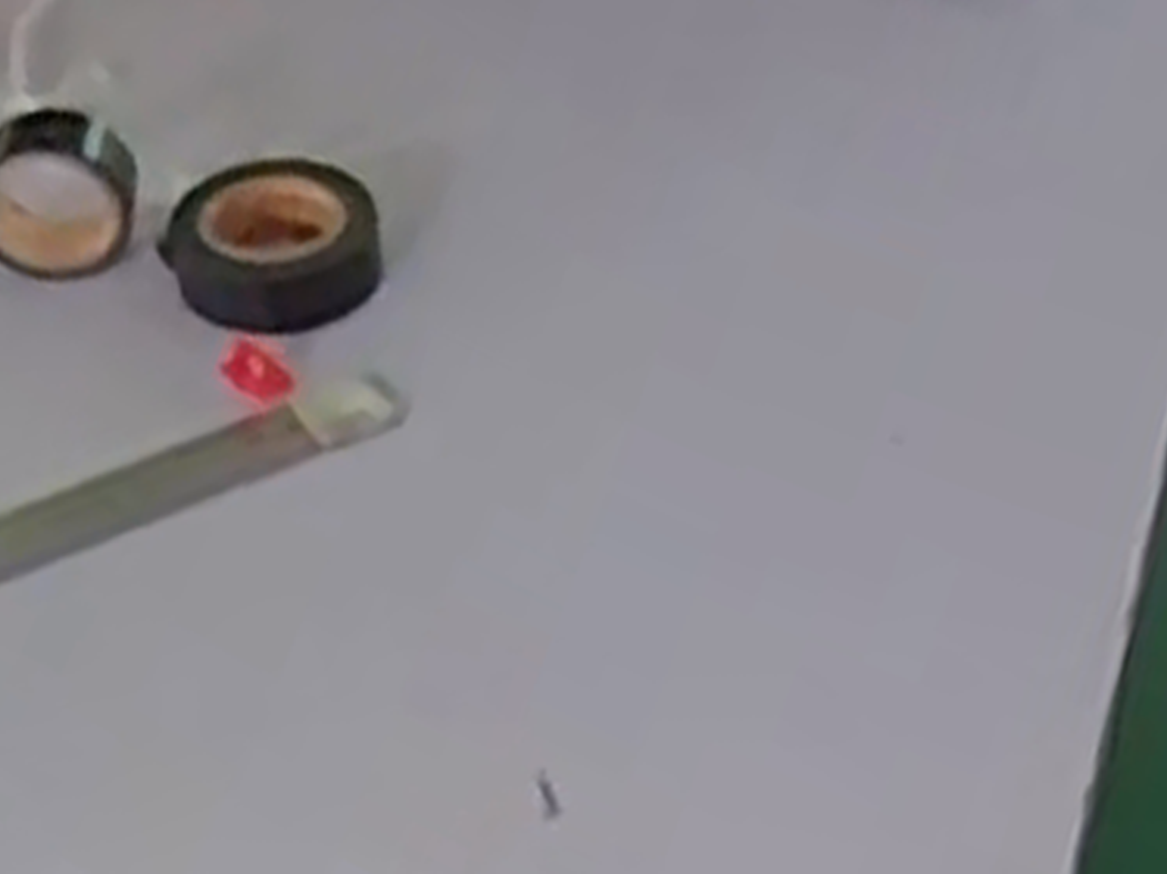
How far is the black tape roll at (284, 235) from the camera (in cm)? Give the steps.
Edge pixels: (158, 245), (381, 245)
True size ~ 5.7 cm
Size in pixels = 381 - 158 = 223 px
Focal length ~ 2420 px
Depth = focal length * true size / size in pixels = 2420 * 5.7 / 223 = 61.9 cm
